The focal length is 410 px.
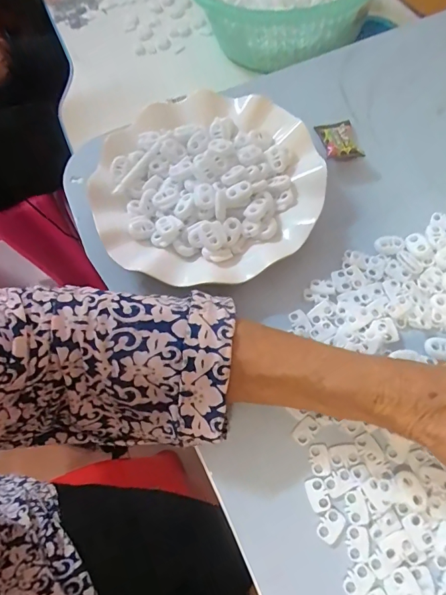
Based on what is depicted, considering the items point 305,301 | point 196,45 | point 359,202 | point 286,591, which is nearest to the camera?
point 286,591

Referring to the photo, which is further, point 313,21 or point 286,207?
point 313,21

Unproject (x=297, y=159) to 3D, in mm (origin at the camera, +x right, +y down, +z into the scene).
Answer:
(62, -114, 336)

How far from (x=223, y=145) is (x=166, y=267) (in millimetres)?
117

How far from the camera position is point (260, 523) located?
24.2cm

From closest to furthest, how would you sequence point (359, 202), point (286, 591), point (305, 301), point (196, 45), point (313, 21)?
point (286, 591) < point (305, 301) < point (359, 202) < point (313, 21) < point (196, 45)

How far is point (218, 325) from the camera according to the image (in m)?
0.238

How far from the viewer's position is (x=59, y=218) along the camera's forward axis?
32.63 inches

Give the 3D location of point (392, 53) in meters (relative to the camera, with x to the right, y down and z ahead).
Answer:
(0.169, -0.243, 0.403)

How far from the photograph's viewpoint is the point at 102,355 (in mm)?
238

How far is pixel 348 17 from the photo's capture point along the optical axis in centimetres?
44.0

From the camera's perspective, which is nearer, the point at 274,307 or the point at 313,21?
the point at 274,307

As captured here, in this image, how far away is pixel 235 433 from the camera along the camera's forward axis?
26.6cm

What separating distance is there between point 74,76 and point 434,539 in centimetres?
61.8

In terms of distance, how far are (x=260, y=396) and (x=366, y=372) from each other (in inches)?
2.42

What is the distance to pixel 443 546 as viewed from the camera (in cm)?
22.7

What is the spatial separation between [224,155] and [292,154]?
57mm

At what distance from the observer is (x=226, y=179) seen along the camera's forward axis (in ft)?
1.046

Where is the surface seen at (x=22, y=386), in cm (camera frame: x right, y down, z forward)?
(-11.2, 5.0, 22.7)

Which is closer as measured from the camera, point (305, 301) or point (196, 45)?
point (305, 301)

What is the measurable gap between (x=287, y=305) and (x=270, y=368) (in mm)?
85

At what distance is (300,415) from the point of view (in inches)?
10.47

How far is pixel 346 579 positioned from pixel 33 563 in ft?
0.780
